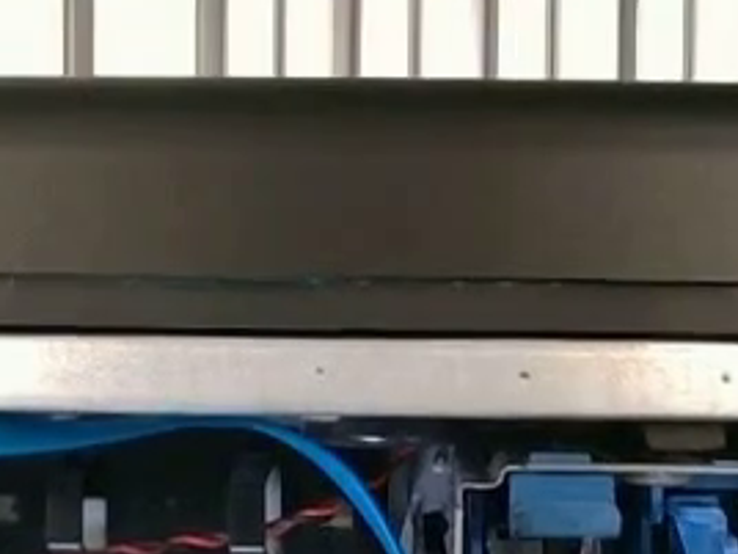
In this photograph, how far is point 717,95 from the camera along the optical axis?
157 mm

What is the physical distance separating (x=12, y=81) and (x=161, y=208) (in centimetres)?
3.2

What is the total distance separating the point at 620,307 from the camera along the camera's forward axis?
0.492 ft

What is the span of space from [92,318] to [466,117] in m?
0.060

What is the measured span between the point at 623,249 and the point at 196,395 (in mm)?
63

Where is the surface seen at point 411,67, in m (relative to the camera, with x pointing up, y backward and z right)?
(0.061, -0.335, 0.013)

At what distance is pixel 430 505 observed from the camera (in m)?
0.217

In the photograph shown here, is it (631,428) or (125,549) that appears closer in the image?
(631,428)

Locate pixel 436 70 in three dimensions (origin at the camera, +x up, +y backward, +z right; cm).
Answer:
(6.0, -33.4, 2.0)

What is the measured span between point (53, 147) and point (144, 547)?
0.272 ft

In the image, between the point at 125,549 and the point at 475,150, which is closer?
the point at 475,150

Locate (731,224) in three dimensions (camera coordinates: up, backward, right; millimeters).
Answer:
(7, -149, 50)

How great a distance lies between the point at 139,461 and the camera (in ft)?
0.720

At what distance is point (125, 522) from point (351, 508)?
46 millimetres

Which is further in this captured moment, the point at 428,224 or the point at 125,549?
the point at 125,549

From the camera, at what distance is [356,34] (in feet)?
1.103

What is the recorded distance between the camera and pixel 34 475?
224mm

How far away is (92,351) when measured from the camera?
155 mm

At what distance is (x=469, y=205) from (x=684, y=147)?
31 millimetres

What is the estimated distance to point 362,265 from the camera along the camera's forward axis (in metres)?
0.152

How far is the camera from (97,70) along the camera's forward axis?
341mm
